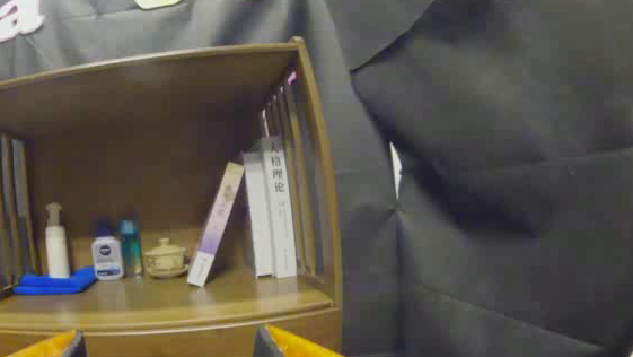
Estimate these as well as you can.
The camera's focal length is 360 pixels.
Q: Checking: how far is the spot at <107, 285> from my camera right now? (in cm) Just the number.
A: 58.6
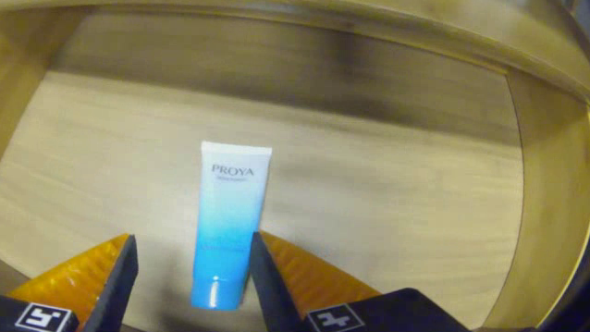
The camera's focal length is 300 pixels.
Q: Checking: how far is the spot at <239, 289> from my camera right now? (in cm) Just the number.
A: 16.6
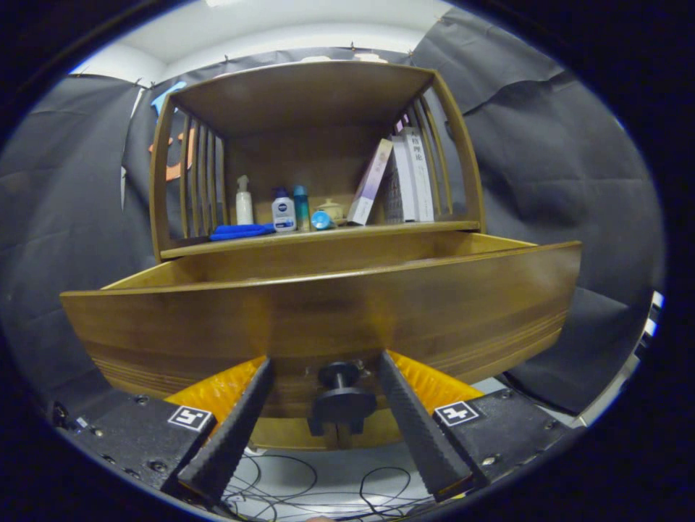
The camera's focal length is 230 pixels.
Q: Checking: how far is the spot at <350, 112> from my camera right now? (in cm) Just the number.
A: 53.1
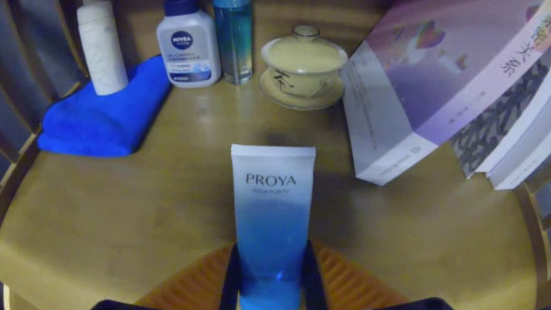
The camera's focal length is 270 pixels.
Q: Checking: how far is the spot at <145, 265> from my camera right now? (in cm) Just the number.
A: 15.3
